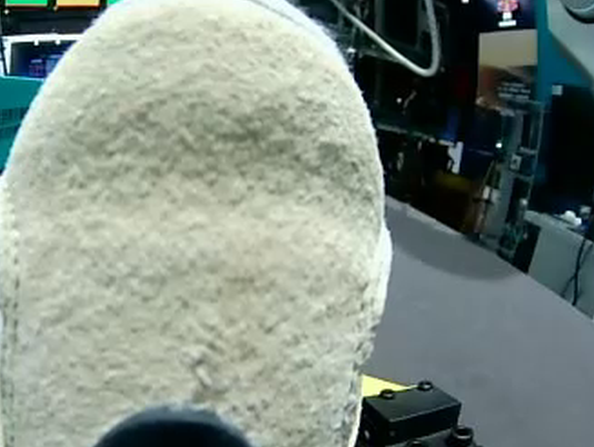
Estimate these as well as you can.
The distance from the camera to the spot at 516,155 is 2.09 meters.
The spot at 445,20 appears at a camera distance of 2.44 meters.
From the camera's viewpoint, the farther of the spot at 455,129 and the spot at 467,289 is the spot at 455,129.
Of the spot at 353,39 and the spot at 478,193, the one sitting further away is the spot at 478,193.
